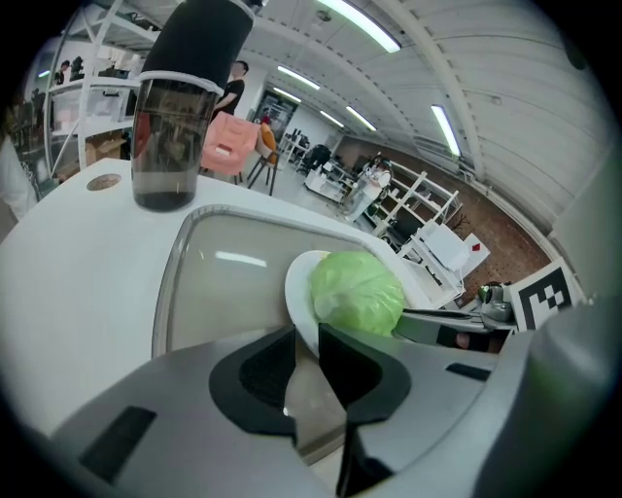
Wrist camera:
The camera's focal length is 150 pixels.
Find the depth of the cabbage seen at <358, 292>. Report lengths in m. Just the number.
0.12
Find the depth of the spot at <363, 221>. Report lengths in m. Just the number.
3.88
Find the depth of the plate seen at <298, 292>. Report lengths in m. Just the number.
0.13
Find the depth of the spot at <251, 226>. Report lengths in m. Just the number.
0.19
Find the depth of the spot at <343, 196>. Report lengths in m. Just the number.
3.62
